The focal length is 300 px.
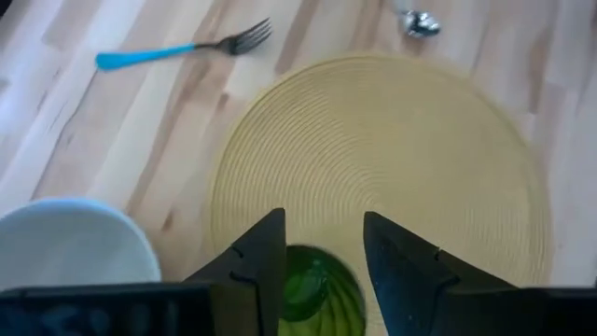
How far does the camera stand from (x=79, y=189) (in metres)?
0.301

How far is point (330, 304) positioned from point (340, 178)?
0.120m

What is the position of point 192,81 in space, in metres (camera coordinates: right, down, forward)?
(-0.115, -0.094, 0.319)

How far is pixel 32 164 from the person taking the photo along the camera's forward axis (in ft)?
0.994

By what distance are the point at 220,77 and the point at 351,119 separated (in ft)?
0.477

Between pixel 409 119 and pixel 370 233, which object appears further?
pixel 409 119

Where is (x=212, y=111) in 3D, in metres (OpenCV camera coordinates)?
(-0.093, -0.062, 0.315)

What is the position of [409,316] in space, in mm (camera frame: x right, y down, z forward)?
(27, 36, 73)

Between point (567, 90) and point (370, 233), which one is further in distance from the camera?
point (567, 90)

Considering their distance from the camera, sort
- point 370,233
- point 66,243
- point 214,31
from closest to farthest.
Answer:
point 370,233 → point 66,243 → point 214,31

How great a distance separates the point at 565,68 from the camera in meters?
0.348

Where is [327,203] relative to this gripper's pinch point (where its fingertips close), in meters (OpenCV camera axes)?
(0.016, 0.013, 0.193)

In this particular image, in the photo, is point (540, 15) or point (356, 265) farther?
point (540, 15)

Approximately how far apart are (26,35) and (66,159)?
0.477 ft

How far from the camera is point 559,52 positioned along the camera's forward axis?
349mm

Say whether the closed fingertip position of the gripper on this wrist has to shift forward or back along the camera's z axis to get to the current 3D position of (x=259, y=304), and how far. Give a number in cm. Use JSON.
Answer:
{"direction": "back", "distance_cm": 4.5}

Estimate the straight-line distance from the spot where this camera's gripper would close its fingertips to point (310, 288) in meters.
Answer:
0.198

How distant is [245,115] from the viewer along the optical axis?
0.307 m

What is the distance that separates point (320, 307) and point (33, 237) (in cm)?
25.6

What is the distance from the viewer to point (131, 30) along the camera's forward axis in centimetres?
32.5

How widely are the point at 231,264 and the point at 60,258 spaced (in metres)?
0.317

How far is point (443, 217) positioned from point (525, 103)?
0.176 meters

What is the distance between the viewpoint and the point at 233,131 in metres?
0.306

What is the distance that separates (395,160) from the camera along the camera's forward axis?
12.24 inches

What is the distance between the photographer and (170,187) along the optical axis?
0.995 ft

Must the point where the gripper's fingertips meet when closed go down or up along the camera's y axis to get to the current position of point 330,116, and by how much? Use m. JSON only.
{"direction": "up", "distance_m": 0.076}

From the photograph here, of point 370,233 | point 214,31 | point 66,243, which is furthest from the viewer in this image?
point 214,31
